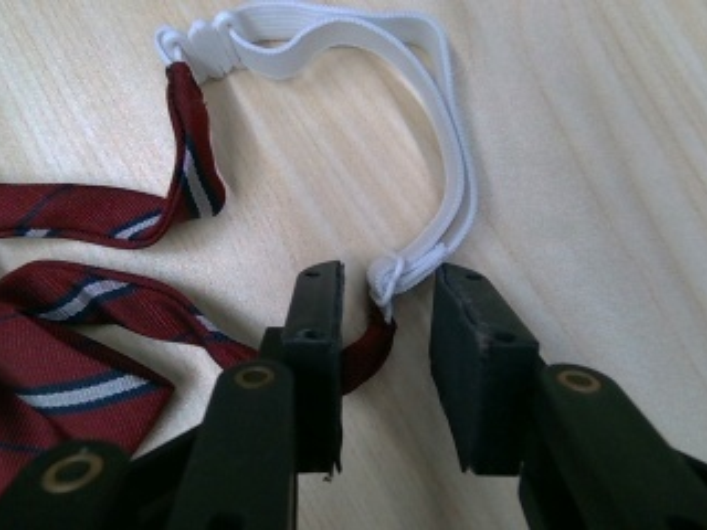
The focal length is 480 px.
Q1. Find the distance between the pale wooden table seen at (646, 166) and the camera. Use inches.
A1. 4.5 in.

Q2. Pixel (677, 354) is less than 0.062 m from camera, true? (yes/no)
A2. No.

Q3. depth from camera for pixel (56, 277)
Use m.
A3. 0.110 m.

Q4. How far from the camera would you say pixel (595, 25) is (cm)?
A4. 11.6 cm.

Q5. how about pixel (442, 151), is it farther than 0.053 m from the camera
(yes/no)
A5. Yes.

